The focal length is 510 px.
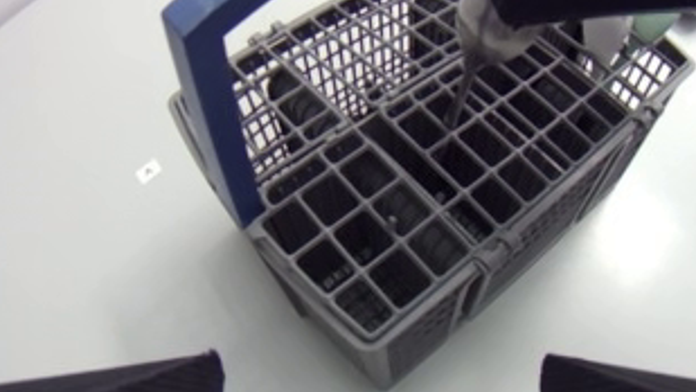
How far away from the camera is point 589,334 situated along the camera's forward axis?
0.265m

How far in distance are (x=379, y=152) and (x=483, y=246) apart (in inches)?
2.10

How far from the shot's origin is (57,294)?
12.38 inches

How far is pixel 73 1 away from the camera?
0.496m

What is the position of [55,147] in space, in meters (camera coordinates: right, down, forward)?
(-0.249, -0.045, 0.383)

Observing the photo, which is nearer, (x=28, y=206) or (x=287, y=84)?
(x=287, y=84)

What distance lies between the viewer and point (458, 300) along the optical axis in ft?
0.632

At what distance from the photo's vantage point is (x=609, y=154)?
0.640 ft

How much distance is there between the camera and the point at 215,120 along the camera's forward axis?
144 millimetres

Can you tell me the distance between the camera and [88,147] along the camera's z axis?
37.7 centimetres

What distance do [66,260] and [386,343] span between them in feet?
0.896

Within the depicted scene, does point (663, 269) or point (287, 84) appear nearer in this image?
point (287, 84)

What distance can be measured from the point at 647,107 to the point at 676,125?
0.182m

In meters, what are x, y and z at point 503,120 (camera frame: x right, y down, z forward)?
(0.064, -0.032, 0.203)

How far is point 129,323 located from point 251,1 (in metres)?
0.246

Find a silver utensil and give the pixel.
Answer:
[487,10]

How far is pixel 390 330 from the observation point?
161mm

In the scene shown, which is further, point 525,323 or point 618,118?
point 525,323
